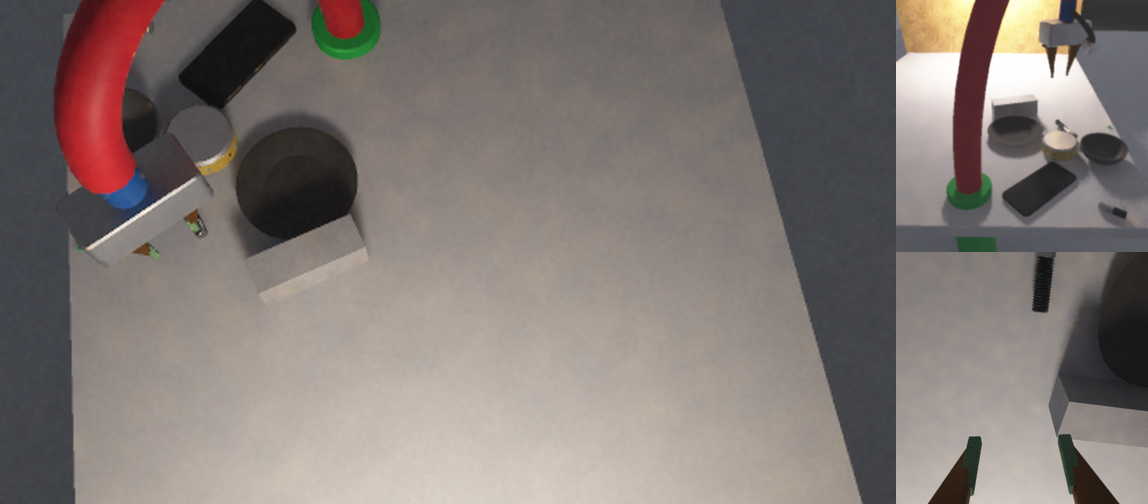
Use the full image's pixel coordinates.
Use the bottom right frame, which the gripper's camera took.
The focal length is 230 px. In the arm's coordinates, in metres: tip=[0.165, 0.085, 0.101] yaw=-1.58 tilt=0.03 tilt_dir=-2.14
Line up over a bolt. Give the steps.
Bolt: pixel (1043, 281)
Where the gripper would land: (1013, 349)
Error right in the picture ≈ 0.026 m
Error up in the picture ≈ 0.068 m
Picture right, in the arm's axes = (cos(yaw), sin(yaw)) = (cos(-1.58), sin(-1.58)) = (-0.009, -1.000)
Picture up, in the arm's axes = (-sin(yaw), cos(yaw)) = (1.000, -0.009)
Move = error right · picture right + error up · picture up = 0.026 · (-0.009, -1.000) + 0.068 · (1.000, -0.009) = (0.068, -0.027) m
New position = tip + move = (0.165, 0.085) + (0.068, -0.027) = (0.233, 0.058) m
Distance to move = √(0.068² + (-0.027)²) = 0.073 m
Lined up before the move (within 0.02 m)? 0.073 ≥ 0.02, so no
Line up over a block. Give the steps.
Block: pixel (1114, 412)
Where the gripper would land: (1013, 349)
Error right in the picture ≈ 0.092 m
Error up in the picture ≈ -0.045 m
Picture right, in the arm's axes = (cos(yaw), sin(yaw)) = (cos(-1.58), sin(-1.58)) = (-0.009, -1.000)
Picture up, in the arm's axes = (-sin(yaw), cos(yaw)) = (1.000, -0.009)
Move = error right · picture right + error up · picture up = 0.092 · (-0.009, -1.000) + (-0.045) · (1.000, -0.009) = (-0.046, -0.092) m
New position = tip + move = (0.165, 0.085) + (-0.046, -0.092) = (0.119, -0.007) m
Distance to move = √((-0.046)² + (-0.092)²) = 0.103 m
Lined up before the move (within 0.02 m)? 0.103 ≥ 0.02, so no
